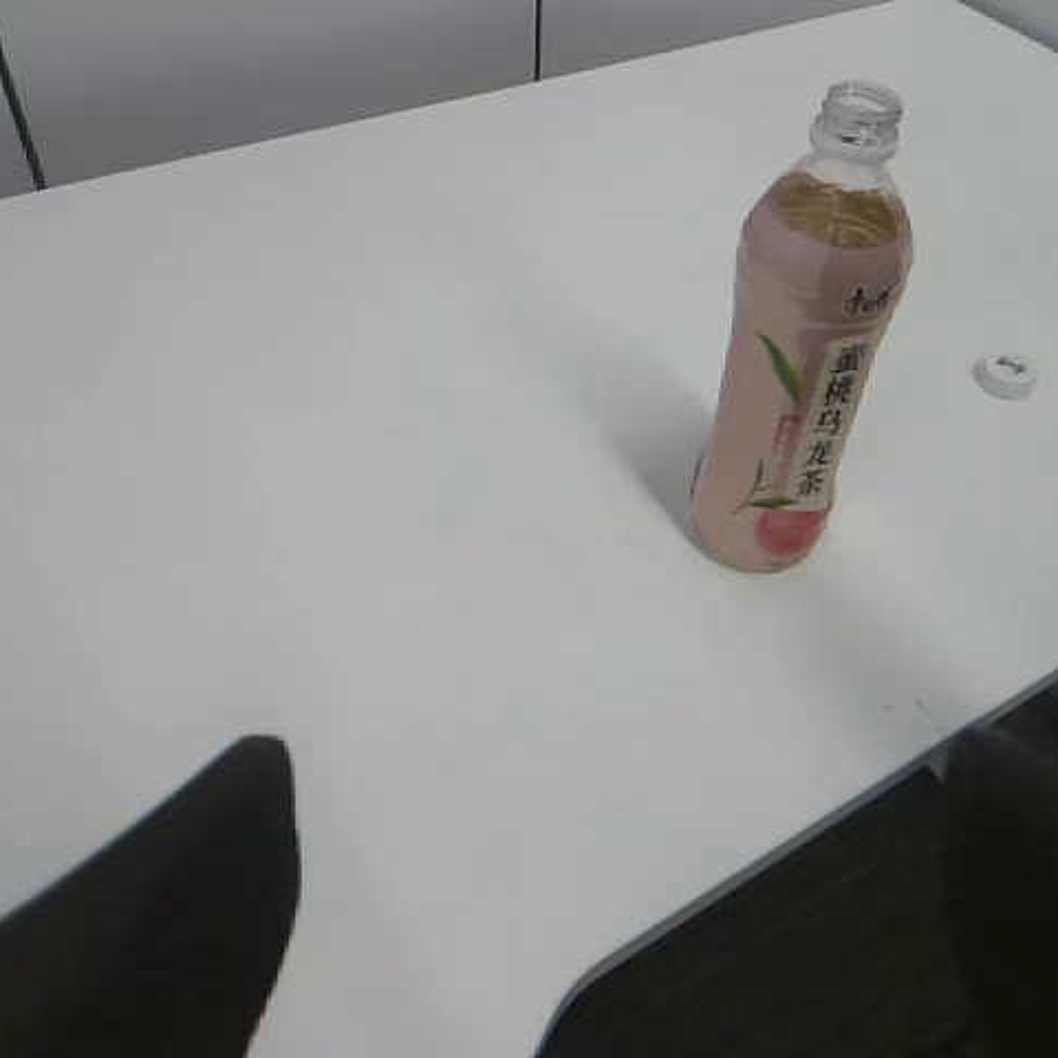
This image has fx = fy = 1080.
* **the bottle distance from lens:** 31 centimeters.
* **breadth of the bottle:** 5 centimeters.
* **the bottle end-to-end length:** 17 centimeters.
